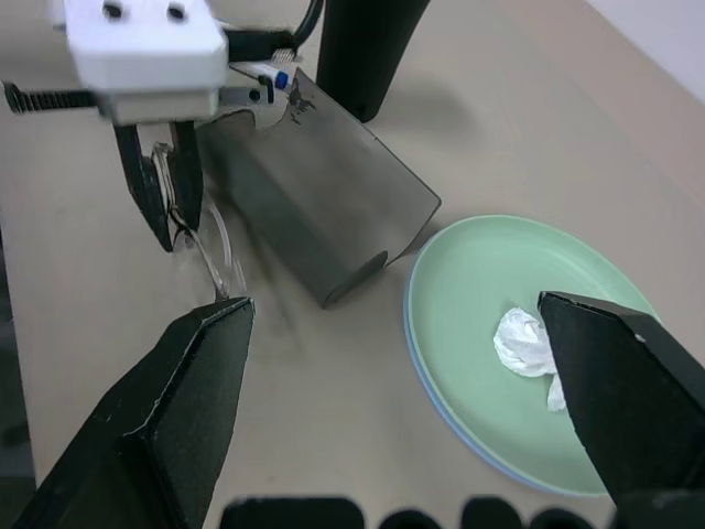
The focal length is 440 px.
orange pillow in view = No.
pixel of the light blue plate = 441,402
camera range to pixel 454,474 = 20.7 cm.
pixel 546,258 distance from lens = 29.2 cm.
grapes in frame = No.
